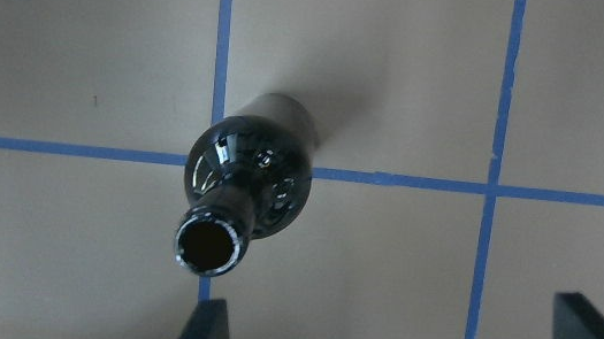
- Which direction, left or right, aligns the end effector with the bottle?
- Left
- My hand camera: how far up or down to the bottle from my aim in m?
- Up by 0.019 m
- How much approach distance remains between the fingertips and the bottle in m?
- 0.126 m
